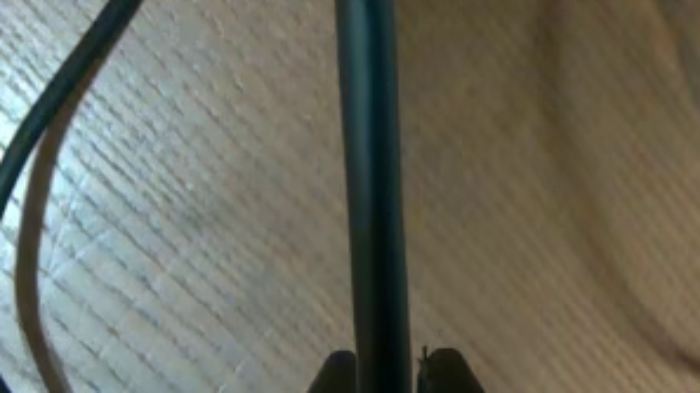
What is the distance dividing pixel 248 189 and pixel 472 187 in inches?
2.09

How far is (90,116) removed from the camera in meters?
0.170

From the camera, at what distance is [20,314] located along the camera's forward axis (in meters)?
0.181

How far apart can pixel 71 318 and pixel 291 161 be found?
0.062 metres

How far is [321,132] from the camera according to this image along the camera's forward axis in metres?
0.177

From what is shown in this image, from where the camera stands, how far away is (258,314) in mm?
187

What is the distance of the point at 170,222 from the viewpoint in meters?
0.179

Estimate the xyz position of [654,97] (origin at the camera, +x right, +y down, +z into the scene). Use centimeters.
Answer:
(7.5, -2.4, 18.3)

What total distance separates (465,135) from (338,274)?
0.045 metres

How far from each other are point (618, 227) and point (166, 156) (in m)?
0.112

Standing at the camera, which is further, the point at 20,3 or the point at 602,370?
the point at 602,370

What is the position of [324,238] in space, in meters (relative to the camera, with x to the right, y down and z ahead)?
(-0.006, 0.010, 0.184)

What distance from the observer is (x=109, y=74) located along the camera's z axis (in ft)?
0.551

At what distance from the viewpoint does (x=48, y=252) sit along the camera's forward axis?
177mm

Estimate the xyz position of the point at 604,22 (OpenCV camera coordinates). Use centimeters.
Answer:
(6.1, -4.2, 17.6)

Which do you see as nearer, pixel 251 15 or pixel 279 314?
pixel 251 15

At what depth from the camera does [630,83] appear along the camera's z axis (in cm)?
18.1

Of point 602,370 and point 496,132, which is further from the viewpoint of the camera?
point 602,370

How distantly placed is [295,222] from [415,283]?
0.033 metres

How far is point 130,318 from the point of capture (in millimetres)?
184

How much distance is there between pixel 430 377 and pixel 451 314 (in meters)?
0.109
